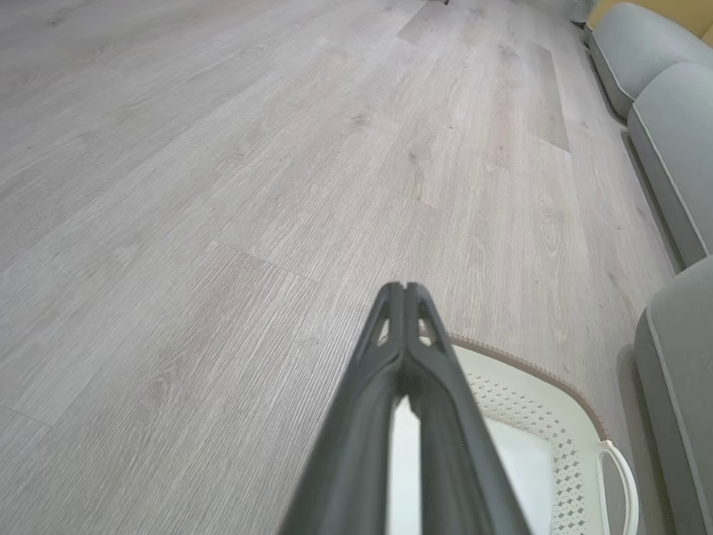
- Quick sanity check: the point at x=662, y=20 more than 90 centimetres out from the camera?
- Yes
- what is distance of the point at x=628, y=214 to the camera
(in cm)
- Depth: 108.6 centimetres.
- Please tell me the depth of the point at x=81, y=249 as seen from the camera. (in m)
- 0.595 metres from the camera.
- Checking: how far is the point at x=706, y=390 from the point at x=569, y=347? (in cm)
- I'd say 23.7 centimetres.
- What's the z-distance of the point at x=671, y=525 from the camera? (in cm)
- About 52.4 centimetres.
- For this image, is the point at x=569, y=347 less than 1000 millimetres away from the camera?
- Yes
